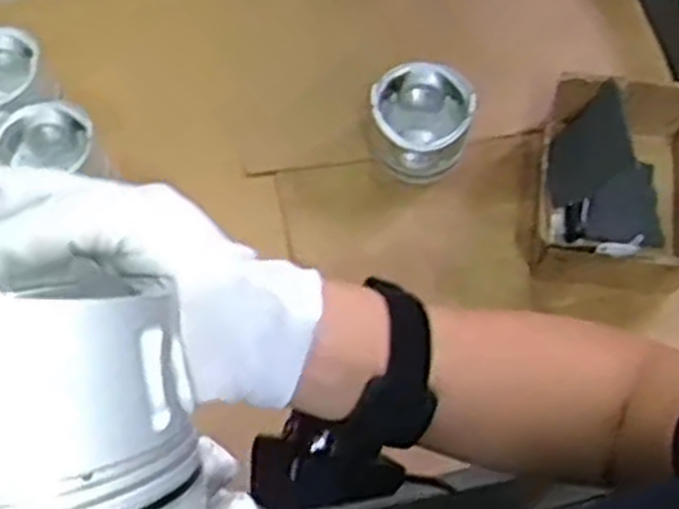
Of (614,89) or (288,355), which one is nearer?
(288,355)

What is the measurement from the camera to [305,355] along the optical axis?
35.9cm

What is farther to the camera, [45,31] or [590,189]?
[45,31]

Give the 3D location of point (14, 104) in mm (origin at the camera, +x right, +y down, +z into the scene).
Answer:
(-332, -153, 961)

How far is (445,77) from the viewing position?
942 millimetres

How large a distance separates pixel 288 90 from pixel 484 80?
24.6cm

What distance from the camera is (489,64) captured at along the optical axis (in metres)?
1.115

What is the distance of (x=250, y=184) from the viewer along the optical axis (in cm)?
100.9

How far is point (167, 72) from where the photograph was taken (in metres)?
1.138

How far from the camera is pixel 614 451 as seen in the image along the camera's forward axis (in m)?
0.417

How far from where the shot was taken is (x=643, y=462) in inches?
16.27

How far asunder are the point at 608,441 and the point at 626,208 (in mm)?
543

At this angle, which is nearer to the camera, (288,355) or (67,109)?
(288,355)

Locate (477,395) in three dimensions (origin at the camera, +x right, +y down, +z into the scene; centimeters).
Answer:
(6.3, 6.4, 41.6)

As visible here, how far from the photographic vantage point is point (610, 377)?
16.15 inches

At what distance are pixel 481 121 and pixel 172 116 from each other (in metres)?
0.377

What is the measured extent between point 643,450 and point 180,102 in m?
0.851

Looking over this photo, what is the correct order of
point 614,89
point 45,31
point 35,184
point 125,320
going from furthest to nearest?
1. point 45,31
2. point 614,89
3. point 35,184
4. point 125,320

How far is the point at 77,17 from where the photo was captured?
1.083 m

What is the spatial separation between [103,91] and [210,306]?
2.755 ft

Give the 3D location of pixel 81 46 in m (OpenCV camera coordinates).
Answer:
(-0.302, -0.243, 1.099)

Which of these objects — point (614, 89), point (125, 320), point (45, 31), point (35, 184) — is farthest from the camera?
point (45, 31)

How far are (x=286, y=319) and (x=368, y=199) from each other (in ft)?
2.189
